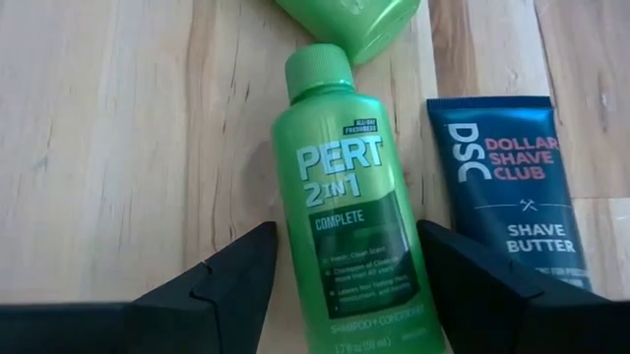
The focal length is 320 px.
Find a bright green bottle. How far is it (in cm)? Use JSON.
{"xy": [368, 310], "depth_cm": 7.7}
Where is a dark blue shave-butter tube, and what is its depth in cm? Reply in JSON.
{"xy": [495, 131], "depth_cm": 10.7}
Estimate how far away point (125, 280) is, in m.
0.102
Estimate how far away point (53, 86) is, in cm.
11.6
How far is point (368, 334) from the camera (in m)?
0.076
